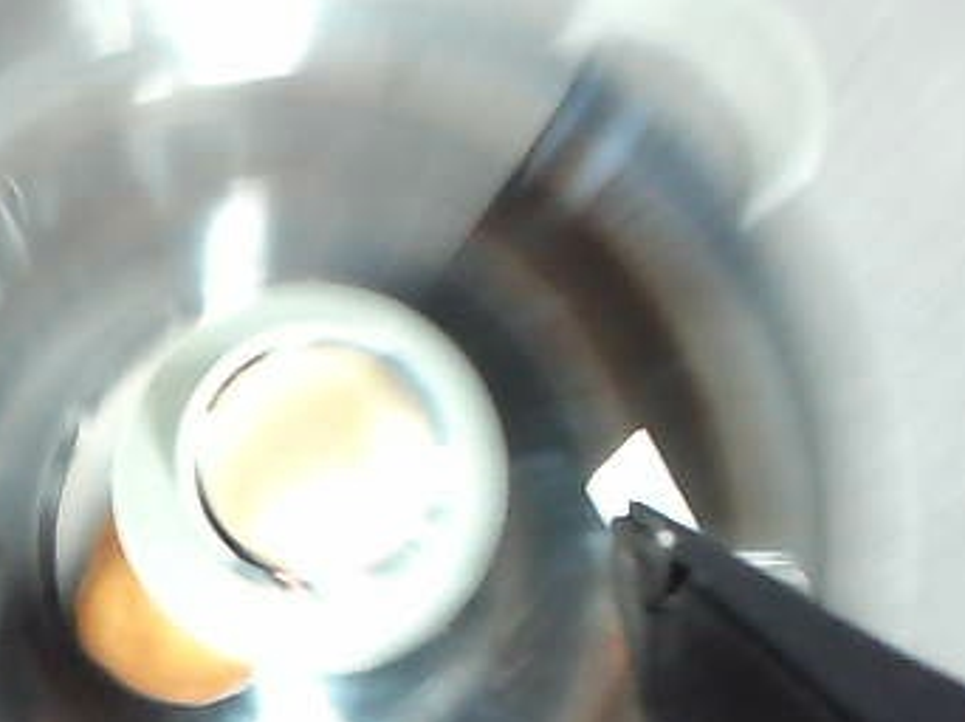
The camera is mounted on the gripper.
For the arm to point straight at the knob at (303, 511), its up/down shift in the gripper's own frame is 1.7 inches down.
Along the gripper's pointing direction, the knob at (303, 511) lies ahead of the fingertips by 3.1 inches.
